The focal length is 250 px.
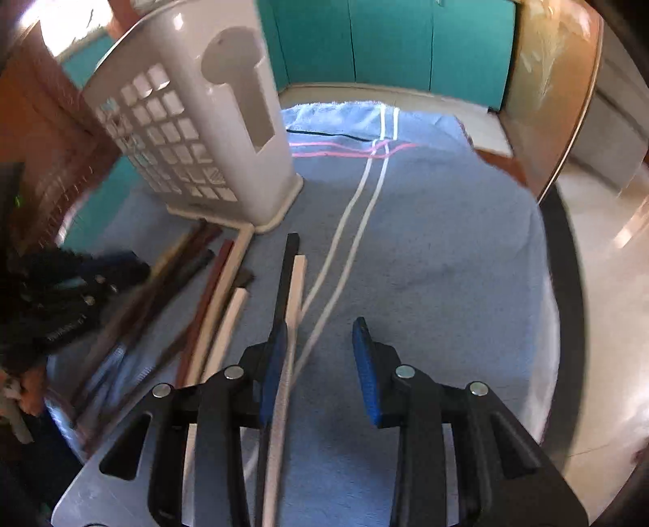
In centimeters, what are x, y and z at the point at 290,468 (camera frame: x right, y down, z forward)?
(-1.4, 10.1, 9.2)

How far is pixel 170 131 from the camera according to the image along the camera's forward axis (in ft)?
0.352

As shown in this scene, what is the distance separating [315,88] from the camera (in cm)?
126.0

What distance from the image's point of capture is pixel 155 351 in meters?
0.135

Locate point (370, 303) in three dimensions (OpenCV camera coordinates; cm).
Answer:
(2.7, 2.1, 13.0)

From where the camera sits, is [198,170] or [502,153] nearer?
[198,170]

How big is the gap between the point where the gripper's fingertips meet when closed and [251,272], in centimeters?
5.9

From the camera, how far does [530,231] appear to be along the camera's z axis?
0.405 ft

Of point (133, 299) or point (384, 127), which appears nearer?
point (133, 299)

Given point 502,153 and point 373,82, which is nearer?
point 502,153

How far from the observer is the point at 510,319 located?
0.107m

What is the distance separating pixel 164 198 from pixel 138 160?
0.047 m

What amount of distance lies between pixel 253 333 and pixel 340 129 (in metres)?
0.190

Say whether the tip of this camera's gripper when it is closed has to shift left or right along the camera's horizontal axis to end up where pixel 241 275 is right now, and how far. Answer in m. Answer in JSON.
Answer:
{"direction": "left", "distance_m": 0.050}

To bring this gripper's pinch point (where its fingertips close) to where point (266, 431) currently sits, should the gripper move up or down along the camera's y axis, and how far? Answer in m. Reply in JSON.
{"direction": "down", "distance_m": 0.047}

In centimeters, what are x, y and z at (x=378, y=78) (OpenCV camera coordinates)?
(33.8, -107.1, 111.6)

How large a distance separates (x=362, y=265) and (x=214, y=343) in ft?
0.315

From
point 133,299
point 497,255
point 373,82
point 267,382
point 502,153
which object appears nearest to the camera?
point 267,382

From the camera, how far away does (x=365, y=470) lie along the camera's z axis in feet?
0.287

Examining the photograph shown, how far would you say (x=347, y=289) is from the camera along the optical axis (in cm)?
13.7

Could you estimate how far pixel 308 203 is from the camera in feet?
0.570

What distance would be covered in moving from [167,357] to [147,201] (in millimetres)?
174

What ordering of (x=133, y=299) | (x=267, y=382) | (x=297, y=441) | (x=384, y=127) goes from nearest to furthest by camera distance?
(x=267, y=382) < (x=297, y=441) < (x=133, y=299) < (x=384, y=127)

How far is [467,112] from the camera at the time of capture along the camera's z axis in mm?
1006

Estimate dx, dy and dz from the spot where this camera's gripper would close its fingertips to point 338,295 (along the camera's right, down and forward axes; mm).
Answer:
(9, -19, 7)

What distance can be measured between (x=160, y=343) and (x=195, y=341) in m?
0.039
